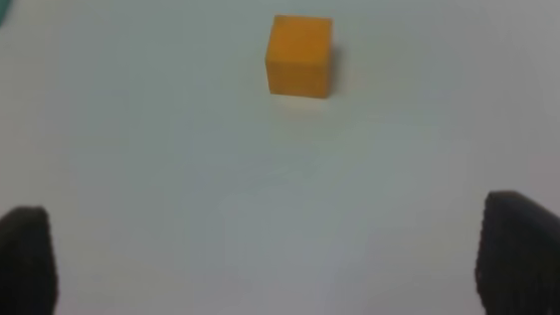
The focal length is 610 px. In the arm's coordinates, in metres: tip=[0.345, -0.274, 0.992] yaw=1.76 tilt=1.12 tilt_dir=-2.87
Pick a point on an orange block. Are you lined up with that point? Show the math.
Orange block: at (297, 58)
Going straight down, the gripper lands: below the picture
Gap right in the picture ≈ 0.015 m
Gap up in the picture ≈ 0.209 m
Picture right, in the arm's axes = (cos(yaw), sin(yaw)) = (cos(1.76), sin(1.76)) = (-0.188, 0.982)
Picture up, in the arm's axes = (-sin(yaw), cos(yaw)) = (-0.982, -0.188)
Move = gap right × picture right + gap up × picture up = 0.015 × (-0.188, 0.982) + 0.209 × (-0.982, -0.188) = (-0.208, -0.025) m
New position = tip + move = (0.345, -0.274) + (-0.208, -0.025) = (0.137, -0.299) m
Length of the move = √((-0.208)² + (-0.025)²) = 0.209 m
Lined up (within 0.02 m)? 0.209 ≥ 0.02, so no
